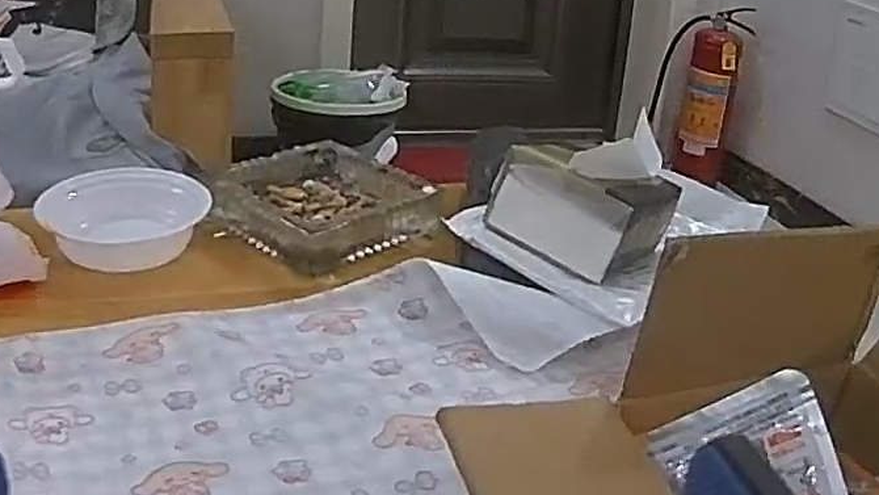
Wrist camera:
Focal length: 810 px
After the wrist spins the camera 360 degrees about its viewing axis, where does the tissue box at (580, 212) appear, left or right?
Right.
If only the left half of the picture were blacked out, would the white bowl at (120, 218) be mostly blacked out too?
Yes.
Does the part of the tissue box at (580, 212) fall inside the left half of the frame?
No.
